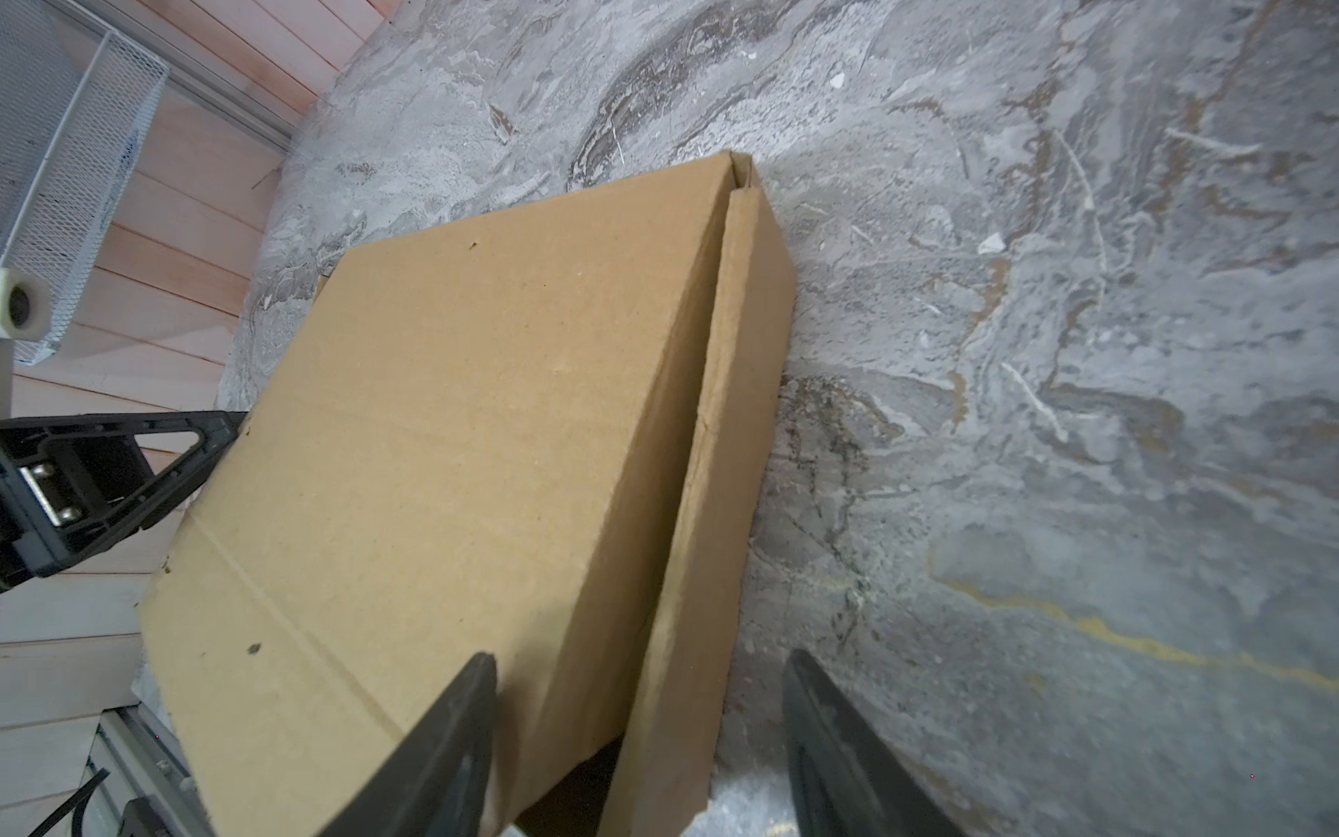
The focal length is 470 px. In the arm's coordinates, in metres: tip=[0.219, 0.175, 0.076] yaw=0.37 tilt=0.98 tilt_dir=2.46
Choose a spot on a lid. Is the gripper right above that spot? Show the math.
Lid: at (471, 405)
Going straight down, the gripper lands at: (660, 670)
Error right in the image ~ -0.061 m
Error up in the image ~ 0.068 m
Image right, in the arm's axes = (cos(yaw), sin(yaw)) = (cos(0.37), sin(0.37)) = (0.932, 0.362)
Image up, in the arm's axes = (-sin(yaw), cos(yaw)) = (-0.362, 0.932)
Move = error right * image right + error up * image up = -0.061 * (0.932, 0.362) + 0.068 * (-0.362, 0.932) = (-0.081, 0.041) m
New position = tip + move = (0.219, 0.175) + (-0.081, 0.041) = (0.138, 0.216) m
Length of the move = sqrt((-0.081)**2 + 0.041**2) = 0.091 m
Lined up (within 0.02 m)? 0.091 >= 0.02, so no
